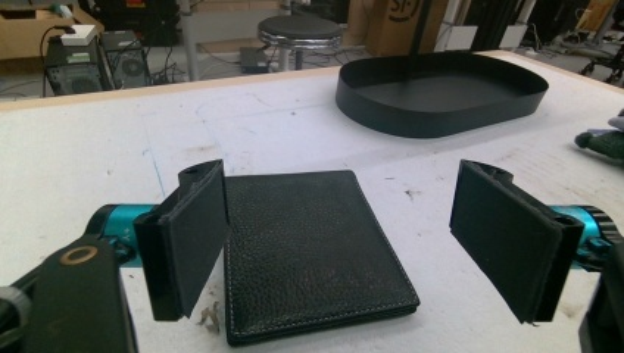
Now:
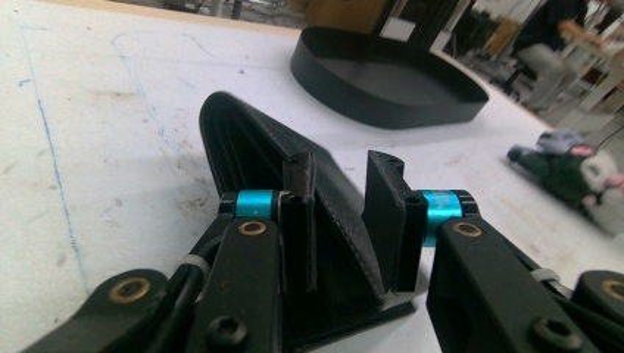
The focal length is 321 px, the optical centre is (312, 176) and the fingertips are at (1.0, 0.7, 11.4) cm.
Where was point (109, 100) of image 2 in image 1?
[196, 154]
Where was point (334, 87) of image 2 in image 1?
[372, 111]
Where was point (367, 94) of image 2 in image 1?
[405, 111]
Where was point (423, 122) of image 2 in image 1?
[471, 125]
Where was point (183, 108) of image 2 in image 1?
[247, 150]
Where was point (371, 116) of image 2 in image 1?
[412, 130]
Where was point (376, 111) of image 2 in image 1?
[416, 124]
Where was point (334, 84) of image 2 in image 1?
[372, 109]
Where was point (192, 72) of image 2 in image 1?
[254, 122]
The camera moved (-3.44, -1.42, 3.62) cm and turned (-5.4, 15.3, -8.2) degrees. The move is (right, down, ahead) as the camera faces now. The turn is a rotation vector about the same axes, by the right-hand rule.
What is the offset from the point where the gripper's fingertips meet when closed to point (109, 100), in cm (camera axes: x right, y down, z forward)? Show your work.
Match in image 1: (196, 154)
Lens distortion: small, but the shift is too small to rely on once the turn is undone
Depth ≈ 19.9 cm
Right of the camera = (x - centre x) * depth / focal length = (109 - 312) * 19.9 / 321 = -12.6 cm
Down from the camera = (y - centre y) * depth / focal length = (100 - 176) * 19.9 / 321 = -4.7 cm
Offset = (right, down, depth) - fingertips = (-12.6, -4.7, 19.9) - (1.0, 0.7, 11.4) = (-13.6, -5.4, 8.5) cm
Between the fingers? no
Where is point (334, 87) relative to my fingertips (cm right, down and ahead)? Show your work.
Match in image 1: (372, 111)
Lens distortion: small
Corrected for the turn = (372, 111) rotated by (5.4, -15.3, 8.2) degrees = (297, 83)
Parallax in x = 297 - 334 = -37 px
Pixels from centre = 297 - 312 = -15 px
Depth = (focal length * move right - pixels from centre * move ahead) / parallax = (321 * (-3.44) - (-15) * 3.62) / (-37) = (-1104.24 - (-54.3)) / (-37) = -1049.94 / (-37) = 28.4 cm
Right of the camera = (x - centre x) * depth / focal length = (334 - 312) * 28.4 / 321 = 1.9 cm
Down from the camera = (y - centre y) * depth / focal length = (87 - 176) * 28.4 / 321 = -7.9 cm
Offset = (right, down, depth) - fingertips = (1.9, -7.9, 28.4) - (1.0, 0.7, 11.4) = (0.9, -8.6, 17.0) cm
Between the fingers? no
